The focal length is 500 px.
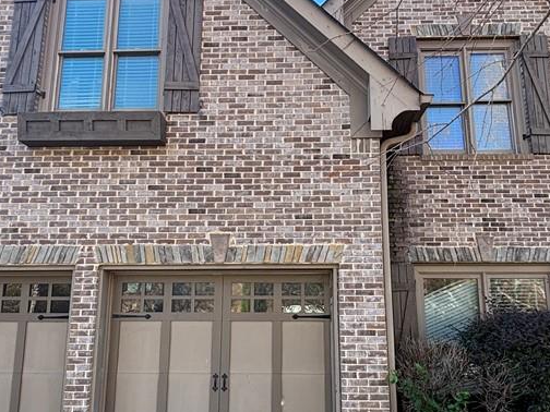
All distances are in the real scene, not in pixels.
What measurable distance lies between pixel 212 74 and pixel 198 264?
247 cm

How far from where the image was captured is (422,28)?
8.06 meters

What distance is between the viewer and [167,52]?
6.72m

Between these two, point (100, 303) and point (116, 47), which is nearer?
point (100, 303)

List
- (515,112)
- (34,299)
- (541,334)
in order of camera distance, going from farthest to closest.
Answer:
(515,112) → (34,299) → (541,334)

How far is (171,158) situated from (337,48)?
243cm

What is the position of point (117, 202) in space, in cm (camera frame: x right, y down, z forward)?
(-191, -3, 612)

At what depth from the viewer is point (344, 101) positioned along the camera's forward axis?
638 centimetres

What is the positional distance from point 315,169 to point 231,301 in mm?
1901

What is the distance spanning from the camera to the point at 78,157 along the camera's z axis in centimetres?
632

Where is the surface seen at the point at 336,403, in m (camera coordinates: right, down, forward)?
(0.70, 2.25, 5.55)

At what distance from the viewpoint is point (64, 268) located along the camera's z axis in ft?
19.6

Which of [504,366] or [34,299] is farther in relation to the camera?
[34,299]

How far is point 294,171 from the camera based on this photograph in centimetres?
616

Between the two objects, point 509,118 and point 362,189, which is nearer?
point 362,189

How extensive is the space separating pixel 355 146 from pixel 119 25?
3623mm

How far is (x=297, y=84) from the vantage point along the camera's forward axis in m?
6.51

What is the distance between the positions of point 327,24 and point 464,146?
288 centimetres

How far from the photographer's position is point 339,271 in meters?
5.79

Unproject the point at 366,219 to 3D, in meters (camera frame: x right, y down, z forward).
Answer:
(1.07, 0.18, 5.93)

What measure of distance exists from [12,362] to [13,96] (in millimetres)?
3345

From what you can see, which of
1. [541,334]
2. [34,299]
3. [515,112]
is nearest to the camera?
[541,334]

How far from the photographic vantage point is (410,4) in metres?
8.25
